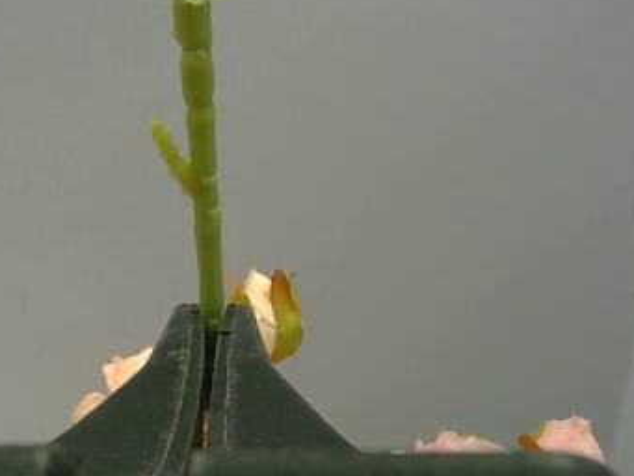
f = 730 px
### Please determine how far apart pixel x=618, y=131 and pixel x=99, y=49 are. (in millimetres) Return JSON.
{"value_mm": 407}

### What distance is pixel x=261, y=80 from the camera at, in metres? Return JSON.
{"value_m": 0.538}

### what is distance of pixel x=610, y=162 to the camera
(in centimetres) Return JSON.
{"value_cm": 60.7}

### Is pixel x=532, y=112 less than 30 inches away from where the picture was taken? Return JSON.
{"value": true}

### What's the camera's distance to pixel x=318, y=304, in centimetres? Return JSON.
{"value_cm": 60.7}

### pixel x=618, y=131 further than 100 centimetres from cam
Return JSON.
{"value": false}

